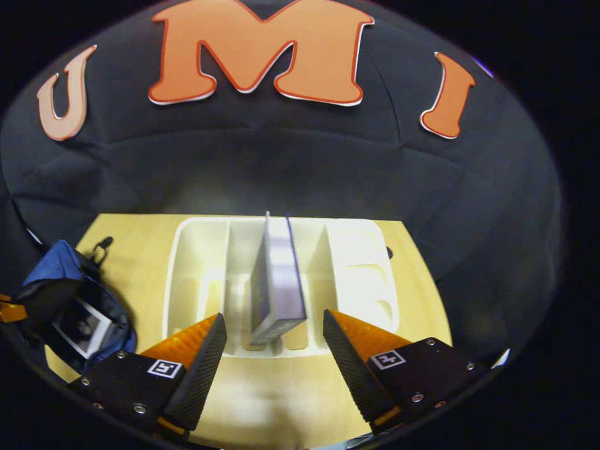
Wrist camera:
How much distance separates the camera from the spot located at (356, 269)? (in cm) It's 30.0 cm away.
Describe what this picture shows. A gripper with two dark and orange fingers reaches towards a thin upright box-like object over a cream divided tray on a pale wooden table, with a blue bag to the left and large letters on a dark backdrop behind.
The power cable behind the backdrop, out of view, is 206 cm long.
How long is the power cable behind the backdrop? 206 cm
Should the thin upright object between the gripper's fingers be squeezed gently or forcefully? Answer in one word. Gently
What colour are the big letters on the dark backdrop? Orange
